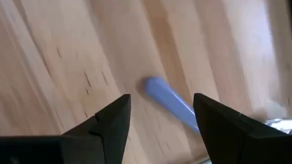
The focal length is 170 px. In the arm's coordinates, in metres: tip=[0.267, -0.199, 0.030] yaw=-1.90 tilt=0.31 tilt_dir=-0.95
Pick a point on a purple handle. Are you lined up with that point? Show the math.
Purple handle: pixel (170, 104)
Spot straight below the gripper: (150, 87)
Gap right in the image ≈ 0.020 m
Gap up in the image ≈ -0.018 m
Image right, in the arm's axes = (cos(yaw), sin(yaw)) = (cos(-1.90), sin(-1.90)) = (-0.323, -0.946)
Image up, in the arm's axes = (-sin(yaw), cos(yaw)) = (0.946, -0.323)
Move = gap right × image right + gap up × image up = 0.020 × (-0.323, -0.946) + (-0.018) × (0.946, -0.323) = (-0.023, -0.013) m
Goal = tip + move = (0.267, -0.199) + (-0.023, -0.013) = (0.244, -0.212) m
Length of the move = √((-0.023)² + (-0.013)²) = 0.026 m
Lined up (within 0.02 m)? 0.026 ≥ 0.02, so no
